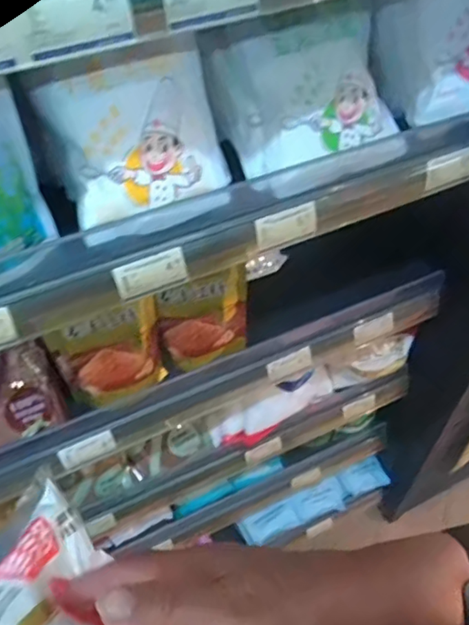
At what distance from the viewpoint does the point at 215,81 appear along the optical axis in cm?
52.4

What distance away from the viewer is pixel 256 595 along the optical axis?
0.253 meters

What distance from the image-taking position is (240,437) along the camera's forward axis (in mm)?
833

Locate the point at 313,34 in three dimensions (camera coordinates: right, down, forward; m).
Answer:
(0.074, -0.259, 0.511)

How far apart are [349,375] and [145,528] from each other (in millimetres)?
478

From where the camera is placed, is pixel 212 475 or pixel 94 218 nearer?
pixel 94 218

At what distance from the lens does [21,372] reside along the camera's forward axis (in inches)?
23.96

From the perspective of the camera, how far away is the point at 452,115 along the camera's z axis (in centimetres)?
57.0

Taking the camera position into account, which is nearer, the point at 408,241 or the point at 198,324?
the point at 198,324

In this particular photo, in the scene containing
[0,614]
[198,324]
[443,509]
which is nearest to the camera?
[0,614]

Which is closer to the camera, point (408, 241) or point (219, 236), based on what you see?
point (219, 236)

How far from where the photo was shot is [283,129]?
51.8cm

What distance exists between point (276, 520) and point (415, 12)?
38.09 inches

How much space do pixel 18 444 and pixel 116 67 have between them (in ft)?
1.381

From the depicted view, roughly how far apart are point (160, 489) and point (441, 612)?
0.650m

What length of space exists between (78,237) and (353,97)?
0.290 m

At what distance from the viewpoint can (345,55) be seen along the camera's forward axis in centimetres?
51.3

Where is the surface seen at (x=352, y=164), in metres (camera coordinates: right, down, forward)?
(0.118, -0.147, 0.540)

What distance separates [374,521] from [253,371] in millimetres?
833

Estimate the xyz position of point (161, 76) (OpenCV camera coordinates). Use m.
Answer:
(-0.059, -0.190, 0.443)

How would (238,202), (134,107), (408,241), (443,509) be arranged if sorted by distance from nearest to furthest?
(134,107)
(238,202)
(408,241)
(443,509)

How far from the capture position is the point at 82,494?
2.490ft

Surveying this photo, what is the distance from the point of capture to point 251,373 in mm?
725
